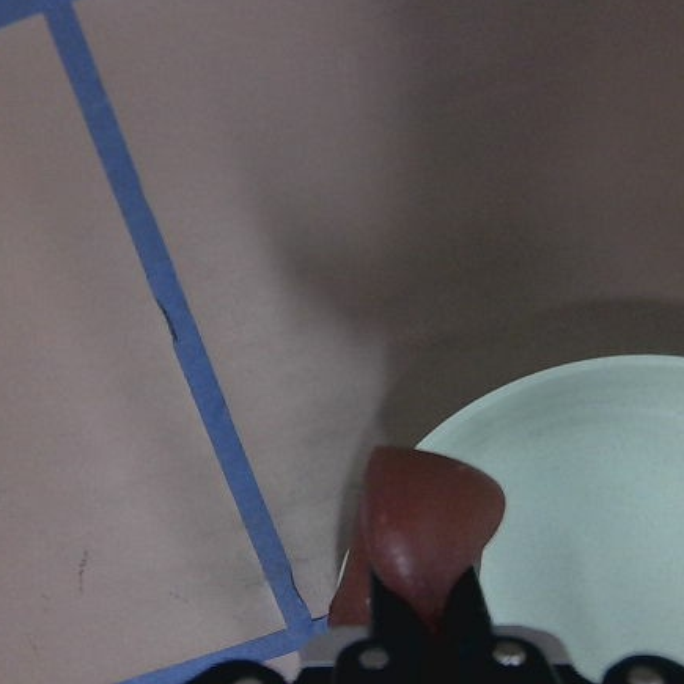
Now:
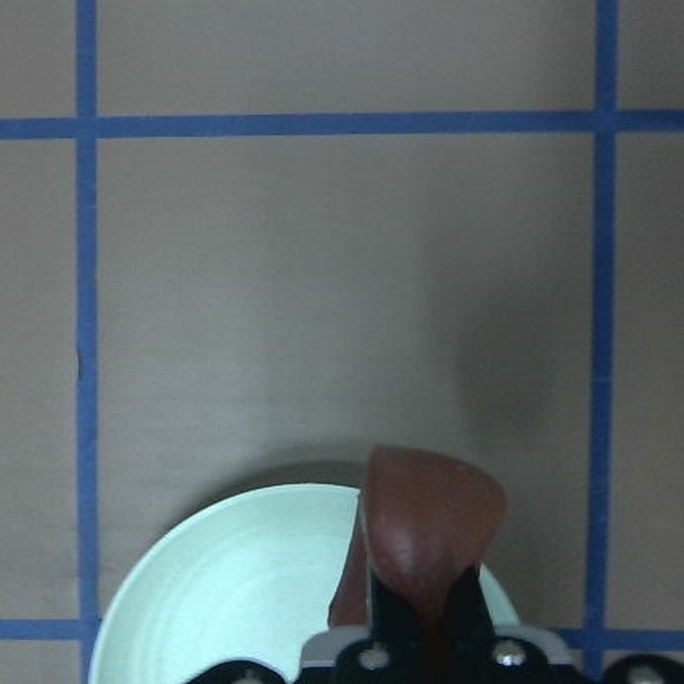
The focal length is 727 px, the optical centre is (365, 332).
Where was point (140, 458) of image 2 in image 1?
[291, 413]
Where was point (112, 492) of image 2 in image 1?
[271, 467]
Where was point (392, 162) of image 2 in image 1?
out of view
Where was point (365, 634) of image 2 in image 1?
on the gripper
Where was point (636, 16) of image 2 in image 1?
out of view
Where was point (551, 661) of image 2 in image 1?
on the gripper
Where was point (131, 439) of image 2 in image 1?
[271, 394]
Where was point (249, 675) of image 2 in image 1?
on the gripper
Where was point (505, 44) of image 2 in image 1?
out of view
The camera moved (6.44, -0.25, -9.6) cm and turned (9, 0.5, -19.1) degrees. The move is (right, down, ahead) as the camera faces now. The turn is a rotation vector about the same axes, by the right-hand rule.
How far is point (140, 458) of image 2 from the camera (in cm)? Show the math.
Match in image 1: (291, 413)
Lens distortion: small
Without the rotation = (291, 413) rotated by (-9, -0.5, 19.1) degrees = (240, 499)
Disparity in x = 240 - 140 = 100 px
Pixels from centre = 240 - 365 = -125 px
Depth = (focal length * move right - pixels from centre * move ahead) / disparity = (727 * 6.44 - (-125) * (-9.6)) / 100 = (4681.88 - 1200) / 100 = 3481.88 / 100 = 34.8 cm
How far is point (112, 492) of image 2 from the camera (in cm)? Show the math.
Match in image 1: (271, 467)
Lens distortion: small
Without the rotation = (271, 467) rotated by (-9, -0.5, 19.1) degrees = (201, 546)
Disparity in x = 201 - 112 = 89 px
Pixels from centre = 201 - 365 = -164 px
Depth = (focal length * move right - pixels from centre * move ahead) / disparity = (727 * 6.44 - (-164) * (-9.6)) / 89 = (4681.88 - 1574.4) / 89 = 3107.48 / 89 = 34.9 cm
